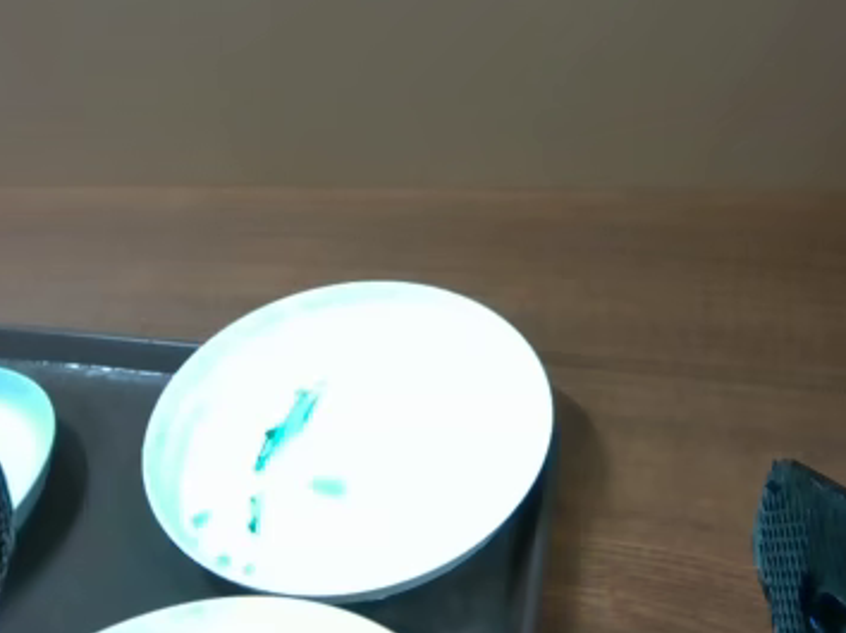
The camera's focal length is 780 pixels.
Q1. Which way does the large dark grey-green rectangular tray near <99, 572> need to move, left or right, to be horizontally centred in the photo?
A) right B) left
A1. A) right

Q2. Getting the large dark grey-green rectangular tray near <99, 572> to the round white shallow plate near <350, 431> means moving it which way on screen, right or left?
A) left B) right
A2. B) right

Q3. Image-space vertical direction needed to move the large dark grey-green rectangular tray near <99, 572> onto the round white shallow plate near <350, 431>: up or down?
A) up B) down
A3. A) up

